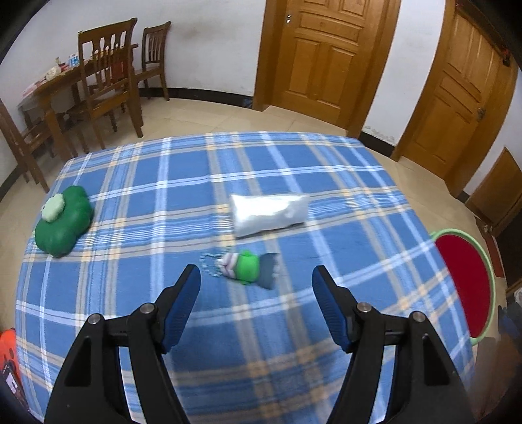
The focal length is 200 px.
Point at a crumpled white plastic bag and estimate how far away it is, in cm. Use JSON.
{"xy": [269, 215], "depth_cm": 17.2}
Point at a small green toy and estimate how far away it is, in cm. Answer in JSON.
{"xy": [245, 267], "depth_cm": 14.6}
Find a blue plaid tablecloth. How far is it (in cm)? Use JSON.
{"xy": [137, 182], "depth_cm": 21.2}
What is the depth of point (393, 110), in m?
1.163
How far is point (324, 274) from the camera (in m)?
0.101
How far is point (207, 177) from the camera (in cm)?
22.8
